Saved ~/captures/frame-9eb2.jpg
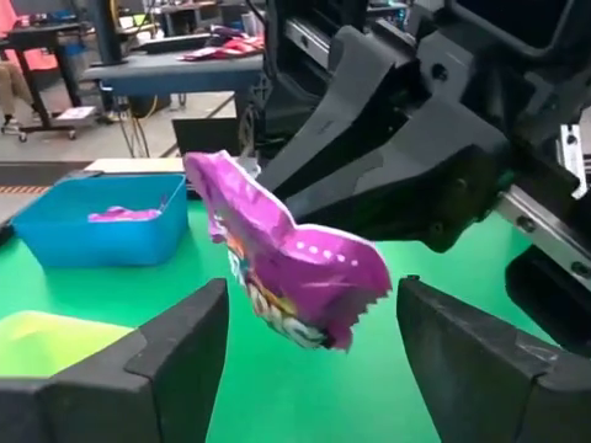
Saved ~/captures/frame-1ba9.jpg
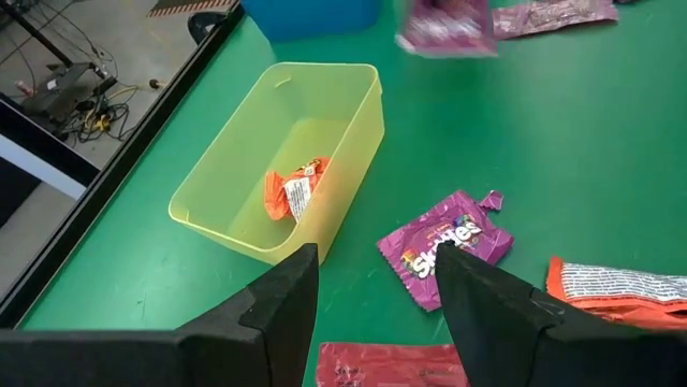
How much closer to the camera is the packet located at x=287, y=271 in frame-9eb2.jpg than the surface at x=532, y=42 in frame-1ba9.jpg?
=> 10.0 inches.
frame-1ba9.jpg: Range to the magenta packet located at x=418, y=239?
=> 10.2 inches.
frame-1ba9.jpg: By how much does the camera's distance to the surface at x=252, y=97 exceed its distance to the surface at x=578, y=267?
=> 4.5 inches.
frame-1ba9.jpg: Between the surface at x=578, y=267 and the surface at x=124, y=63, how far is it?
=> 133.2 inches.
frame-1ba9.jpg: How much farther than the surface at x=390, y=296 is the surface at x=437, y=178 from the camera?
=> 1.7 inches.
